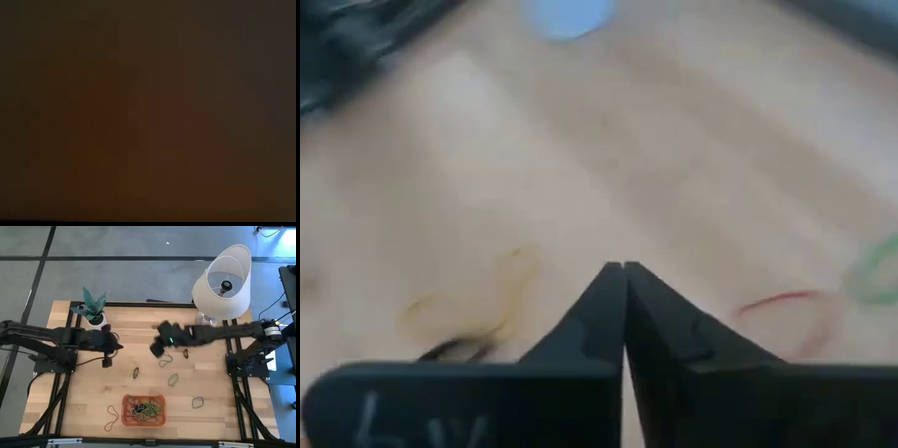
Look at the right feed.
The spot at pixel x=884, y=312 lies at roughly 263 millimeters from the camera.
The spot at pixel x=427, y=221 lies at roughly 352 millimeters from the camera.
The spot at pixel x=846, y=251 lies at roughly 282 millimeters from the camera.
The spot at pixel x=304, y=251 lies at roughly 362 millimeters from the camera.
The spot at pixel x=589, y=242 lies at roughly 318 millimeters from the camera.
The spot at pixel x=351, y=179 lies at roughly 388 millimeters from the camera.
